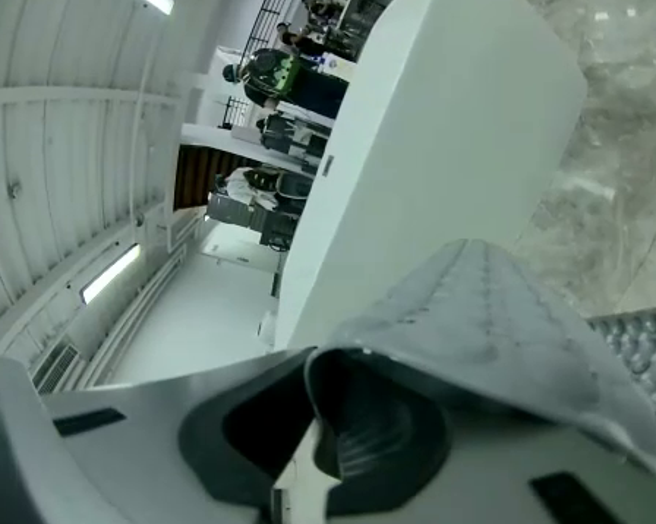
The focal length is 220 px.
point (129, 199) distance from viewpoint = 7 feet
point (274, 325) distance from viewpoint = 11 feet
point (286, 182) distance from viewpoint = 8 feet
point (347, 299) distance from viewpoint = 2 feet
